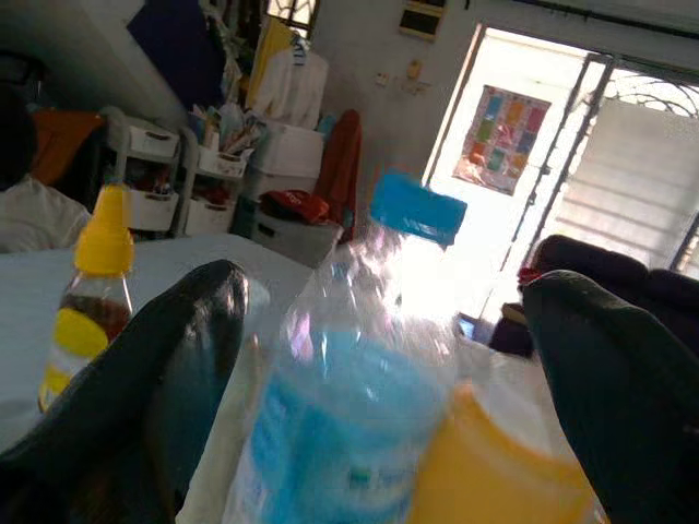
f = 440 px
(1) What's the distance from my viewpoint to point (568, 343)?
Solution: 83 mm.
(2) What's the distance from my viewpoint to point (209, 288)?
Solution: 81 mm.
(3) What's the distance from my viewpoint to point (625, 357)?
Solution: 68 mm.
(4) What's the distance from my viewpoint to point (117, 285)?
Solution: 273 mm.
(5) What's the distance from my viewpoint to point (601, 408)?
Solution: 74 mm.
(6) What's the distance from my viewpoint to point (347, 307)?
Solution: 135 mm.
